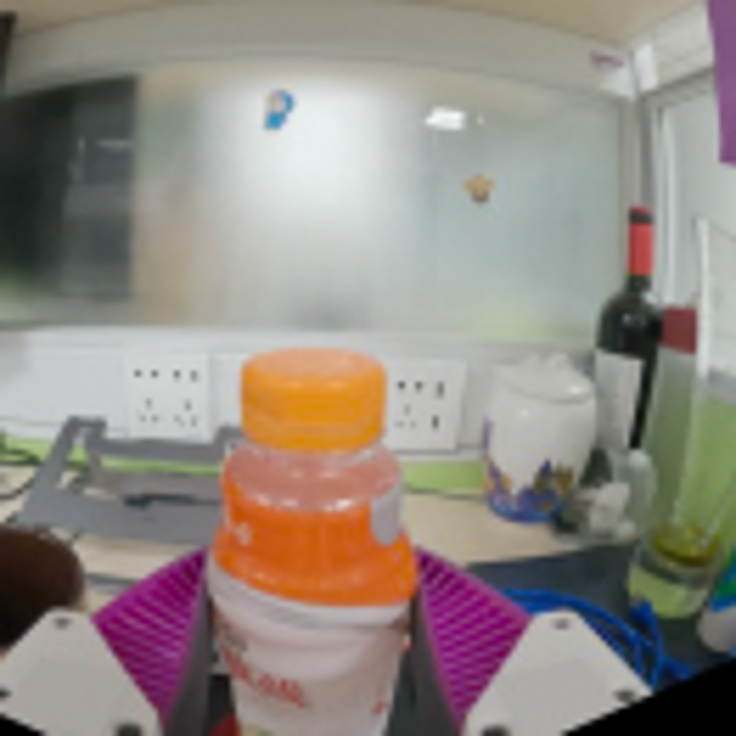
Input: For this image, determine the depth of pixel (384, 221).
Output: 44 centimeters
Input: Is the white power strip seen at (171, 390) more than 90 centimeters from where the picture was taken? Answer yes or no. Not visible? Then just say NOT_FOUND.
Output: No
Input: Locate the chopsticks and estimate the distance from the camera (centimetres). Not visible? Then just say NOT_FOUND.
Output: NOT_FOUND
Input: Give a pixel on a white mug, and its distance along the optical axis in centimetres. Not visible? Then just say NOT_FOUND.
Output: (536, 429), 36 centimeters
Input: Report the depth value at pixel (255, 272).
Output: 44 centimeters
